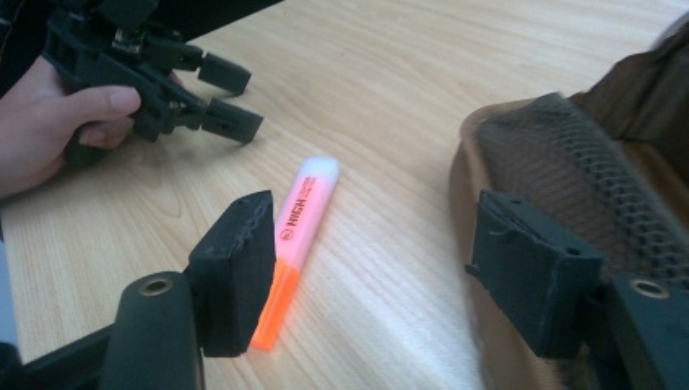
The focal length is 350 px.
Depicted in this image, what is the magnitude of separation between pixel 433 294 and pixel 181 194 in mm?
181

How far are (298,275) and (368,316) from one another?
4.2 centimetres

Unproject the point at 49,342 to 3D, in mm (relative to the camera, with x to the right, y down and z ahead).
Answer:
(-154, 77, 184)

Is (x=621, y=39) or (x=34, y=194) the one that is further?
(x=621, y=39)

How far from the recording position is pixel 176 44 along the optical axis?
27.5cm

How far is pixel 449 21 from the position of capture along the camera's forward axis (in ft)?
1.217

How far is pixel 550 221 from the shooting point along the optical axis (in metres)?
0.079

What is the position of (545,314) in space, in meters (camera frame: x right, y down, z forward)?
(0.040, 0.024, 0.071)

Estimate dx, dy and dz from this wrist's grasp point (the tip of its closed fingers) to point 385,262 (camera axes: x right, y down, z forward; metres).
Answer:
(0.014, 0.030, 0.077)

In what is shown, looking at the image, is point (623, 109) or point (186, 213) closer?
point (623, 109)

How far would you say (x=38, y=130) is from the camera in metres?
0.220

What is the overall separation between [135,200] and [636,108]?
31.4 centimetres

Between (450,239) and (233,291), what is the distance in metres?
0.148

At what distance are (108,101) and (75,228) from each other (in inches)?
3.61

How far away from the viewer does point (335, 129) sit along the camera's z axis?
272 mm

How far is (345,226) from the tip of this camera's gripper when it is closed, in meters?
0.097

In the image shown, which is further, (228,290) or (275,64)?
(275,64)

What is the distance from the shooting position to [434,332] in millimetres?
162

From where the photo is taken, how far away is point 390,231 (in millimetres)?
202

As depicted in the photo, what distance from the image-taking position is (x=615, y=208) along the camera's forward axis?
4.99 inches

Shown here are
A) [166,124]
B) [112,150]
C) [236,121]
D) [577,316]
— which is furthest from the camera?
[112,150]

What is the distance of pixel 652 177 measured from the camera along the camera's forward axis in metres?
0.187

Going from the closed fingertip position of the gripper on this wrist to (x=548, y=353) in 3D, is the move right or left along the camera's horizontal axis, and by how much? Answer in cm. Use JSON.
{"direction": "right", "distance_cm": 3.3}

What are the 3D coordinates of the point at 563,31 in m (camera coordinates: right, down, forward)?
(0.204, -0.152, 0.327)

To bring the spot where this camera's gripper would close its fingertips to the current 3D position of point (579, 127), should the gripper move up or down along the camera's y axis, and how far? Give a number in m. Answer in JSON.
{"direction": "up", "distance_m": 0.036}

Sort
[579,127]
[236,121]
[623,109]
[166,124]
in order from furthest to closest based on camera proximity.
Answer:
[236,121] > [166,124] > [623,109] > [579,127]

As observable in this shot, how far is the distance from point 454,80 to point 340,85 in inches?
3.83
